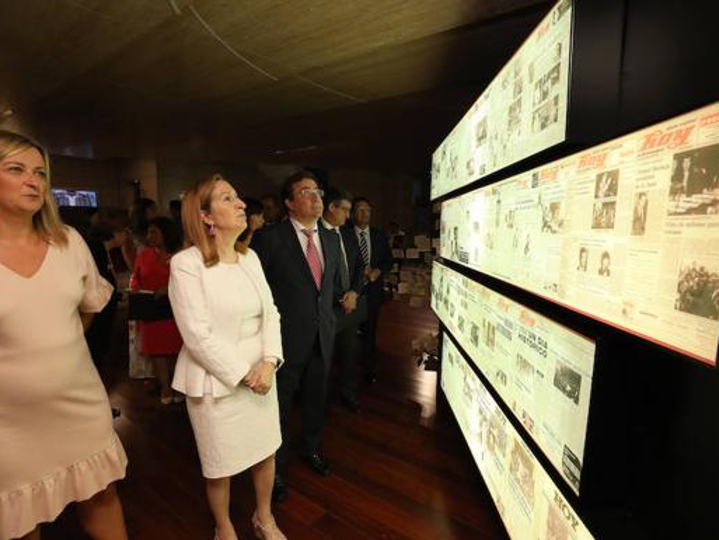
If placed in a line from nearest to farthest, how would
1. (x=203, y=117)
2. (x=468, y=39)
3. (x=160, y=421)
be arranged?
(x=468, y=39)
(x=160, y=421)
(x=203, y=117)

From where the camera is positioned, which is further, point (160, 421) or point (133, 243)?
point (133, 243)

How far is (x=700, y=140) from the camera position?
58 cm

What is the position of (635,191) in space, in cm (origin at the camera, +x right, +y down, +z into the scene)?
(57, -16, 73)

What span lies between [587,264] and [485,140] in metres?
0.99

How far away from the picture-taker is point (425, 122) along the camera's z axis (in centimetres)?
430

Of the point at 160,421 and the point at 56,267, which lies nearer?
the point at 56,267

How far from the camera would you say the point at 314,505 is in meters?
2.06

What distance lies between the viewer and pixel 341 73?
111 inches

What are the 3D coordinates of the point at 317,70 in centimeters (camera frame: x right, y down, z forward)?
(-30, -147, 277)

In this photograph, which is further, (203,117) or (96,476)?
(203,117)

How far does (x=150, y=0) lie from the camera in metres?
1.95

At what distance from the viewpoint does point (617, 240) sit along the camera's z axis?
0.78 meters

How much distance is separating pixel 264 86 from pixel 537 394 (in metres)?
3.11

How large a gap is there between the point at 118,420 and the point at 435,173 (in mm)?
3134

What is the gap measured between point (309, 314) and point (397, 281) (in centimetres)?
413

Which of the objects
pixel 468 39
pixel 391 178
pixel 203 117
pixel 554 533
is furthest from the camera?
pixel 391 178

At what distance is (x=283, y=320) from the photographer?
2.08 m

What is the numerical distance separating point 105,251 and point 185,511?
194 cm

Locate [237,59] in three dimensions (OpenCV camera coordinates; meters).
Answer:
(-0.84, -1.46, 2.62)

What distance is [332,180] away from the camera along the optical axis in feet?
31.4

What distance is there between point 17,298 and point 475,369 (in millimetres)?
1775

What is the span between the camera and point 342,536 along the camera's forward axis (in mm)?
1858
